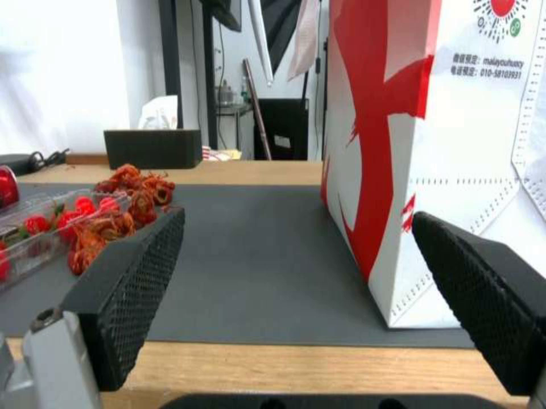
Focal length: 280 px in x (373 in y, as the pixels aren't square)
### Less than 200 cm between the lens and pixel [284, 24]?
yes

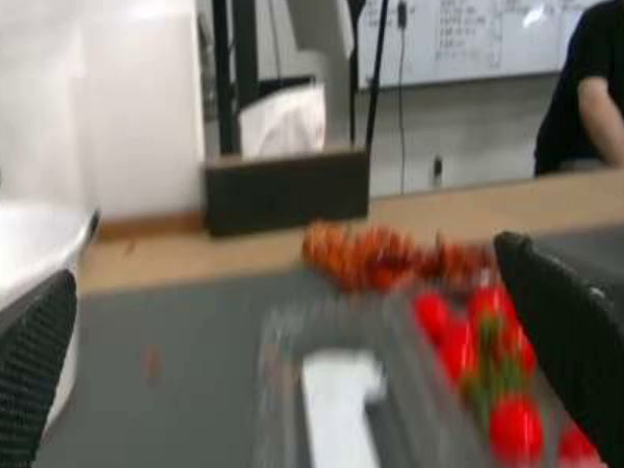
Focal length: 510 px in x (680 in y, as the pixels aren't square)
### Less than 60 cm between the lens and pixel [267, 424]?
yes

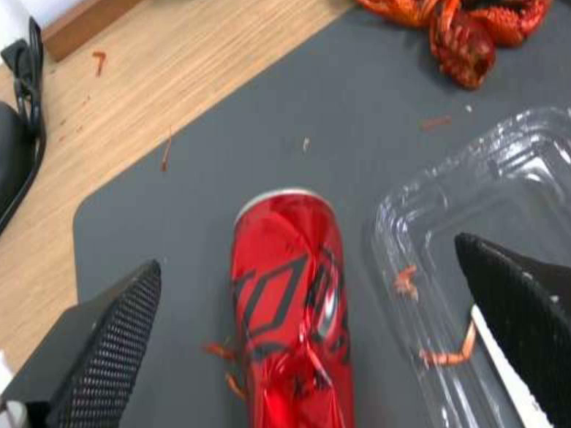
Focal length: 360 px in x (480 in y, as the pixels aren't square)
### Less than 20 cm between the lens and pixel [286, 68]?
no

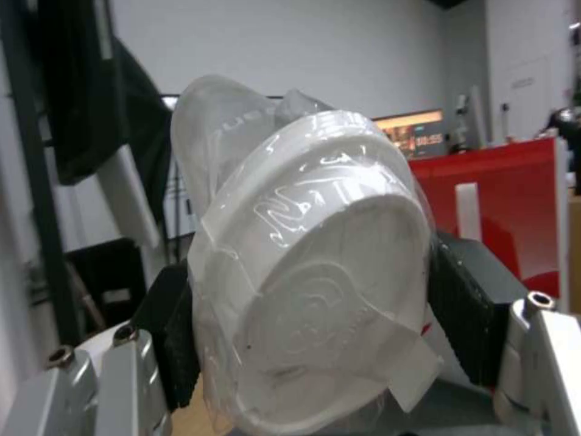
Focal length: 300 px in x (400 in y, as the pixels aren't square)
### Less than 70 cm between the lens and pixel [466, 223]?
yes

